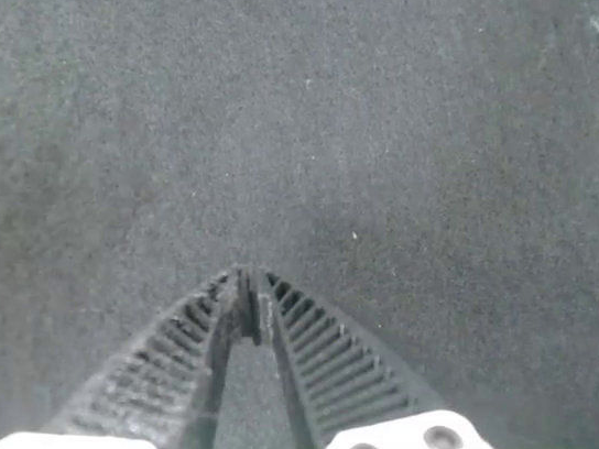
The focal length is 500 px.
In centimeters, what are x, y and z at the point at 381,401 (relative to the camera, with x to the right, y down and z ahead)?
(1.4, 2.9, 8.5)

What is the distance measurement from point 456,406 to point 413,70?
103mm

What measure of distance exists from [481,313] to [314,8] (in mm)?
108

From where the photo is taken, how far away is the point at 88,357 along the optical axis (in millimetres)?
147

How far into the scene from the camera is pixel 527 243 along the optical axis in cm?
15.6

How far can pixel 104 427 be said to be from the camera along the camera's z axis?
7.8 cm

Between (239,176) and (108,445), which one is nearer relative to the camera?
(108,445)

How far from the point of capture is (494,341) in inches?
6.02

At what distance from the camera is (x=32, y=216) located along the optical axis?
150 millimetres

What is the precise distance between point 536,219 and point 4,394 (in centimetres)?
16.7

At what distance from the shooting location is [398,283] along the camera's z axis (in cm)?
15.3

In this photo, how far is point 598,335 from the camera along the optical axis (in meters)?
0.154

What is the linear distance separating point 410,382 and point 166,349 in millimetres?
45

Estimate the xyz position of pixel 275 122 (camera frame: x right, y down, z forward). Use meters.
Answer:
(-0.007, -0.032, 0.155)

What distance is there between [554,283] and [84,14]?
168 mm

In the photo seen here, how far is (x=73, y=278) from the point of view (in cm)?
14.9

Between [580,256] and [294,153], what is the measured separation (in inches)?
3.67

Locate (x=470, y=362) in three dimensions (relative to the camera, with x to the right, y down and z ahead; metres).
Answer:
(0.051, 0.041, 0.152)

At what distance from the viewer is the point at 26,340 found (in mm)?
147

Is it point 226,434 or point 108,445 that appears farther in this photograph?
point 226,434
